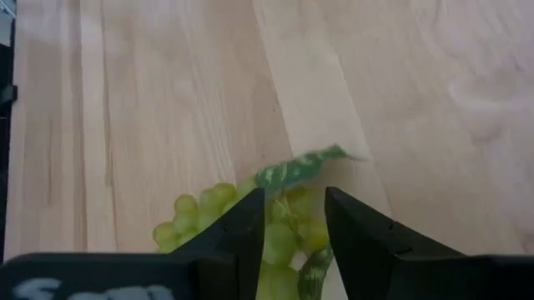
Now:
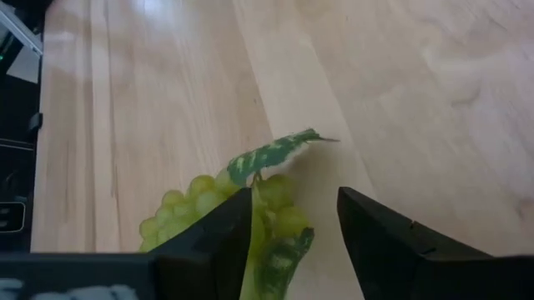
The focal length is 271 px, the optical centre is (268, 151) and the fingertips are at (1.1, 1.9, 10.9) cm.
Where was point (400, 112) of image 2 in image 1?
[421, 140]
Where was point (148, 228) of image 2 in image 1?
[163, 234]
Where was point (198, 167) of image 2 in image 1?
[208, 170]
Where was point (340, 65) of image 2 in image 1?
[366, 86]
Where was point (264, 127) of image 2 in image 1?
[282, 136]
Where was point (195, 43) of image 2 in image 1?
[207, 36]
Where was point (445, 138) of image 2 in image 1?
[463, 171]
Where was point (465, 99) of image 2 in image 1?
[484, 137]
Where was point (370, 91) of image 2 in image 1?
[392, 116]
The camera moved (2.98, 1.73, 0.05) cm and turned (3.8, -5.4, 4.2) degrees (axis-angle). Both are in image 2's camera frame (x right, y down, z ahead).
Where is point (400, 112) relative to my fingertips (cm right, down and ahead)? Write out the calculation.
Same point in image 1: (421, 140)
Lens distortion: small
With the camera's turn undone = (421, 140) rotated by (-3.8, 5.4, -4.2) degrees = (456, 145)
Disparity in x = 456 − 400 = 56 px
Pixels from centre = 456 − 268 = 188 px
Depth = (focal length × move right − pixels from centre × move ahead) / disparity = (271 × 2.98 − 188 × 0.05) / 56 = (807.58 − 9.4) / 56 = 798.18 / 56 = 14.3 cm
Right of the camera = (x − centre x) × depth / focal length = (400 − 268) × 14.3 / 271 = 7.0 cm
Down from the camera = (y − centre y) × depth / focal length = (112 − 151) × 14.3 / 271 = -2.1 cm
Offset = (right, down, depth) − fingertips = (7.0, -2.1, 14.3) − (1.1, 1.9, 10.9) = (5.9, -4.0, 3.4) cm
Would the fingertips close on that exact spot? no
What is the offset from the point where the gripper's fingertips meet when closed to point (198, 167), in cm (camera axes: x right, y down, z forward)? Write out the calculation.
Same point in image 1: (208, 170)
Lens distortion: small
With the camera's turn undone = (208, 170) rotated by (-3.8, 5.4, -4.2) degrees = (236, 191)
Disparity in x = 236 − 198 = 38 px
Pixels from centre = 236 − 268 = -32 px
Depth = (focal length × move right − pixels from centre × move ahead) / disparity = (271 × 2.98 − (-32) × 0.05) / 38 = (807.58 − (-1.6)) / 38 = 809.18 / 38 = 21.3 cm
Right of the camera = (x − centre x) × depth / focal length = (198 − 268) × 21.3 / 271 = -5.5 cm
Down from the camera = (y − centre y) × depth / focal length = (167 − 151) × 21.3 / 271 = 1.3 cm
Offset = (right, down, depth) − fingertips = (-5.5, 1.3, 21.3) − (1.1, 1.9, 10.9) = (-6.6, -0.6, 10.4) cm
Would the fingertips close on that exact spot? no
